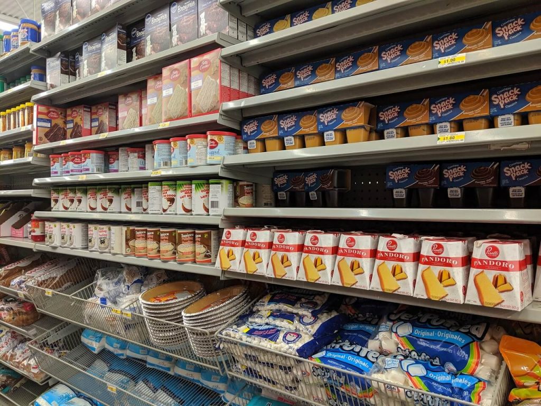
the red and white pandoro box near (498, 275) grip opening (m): 0.12
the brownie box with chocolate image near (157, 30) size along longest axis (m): 0.16
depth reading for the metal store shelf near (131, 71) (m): 1.56
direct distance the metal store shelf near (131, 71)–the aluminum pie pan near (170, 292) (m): 0.76
